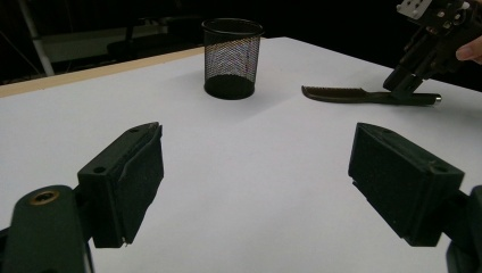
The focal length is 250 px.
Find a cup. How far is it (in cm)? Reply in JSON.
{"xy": [233, 34], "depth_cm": 31.7}
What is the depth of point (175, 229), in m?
0.197
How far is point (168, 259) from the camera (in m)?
0.177
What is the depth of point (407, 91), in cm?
38.6
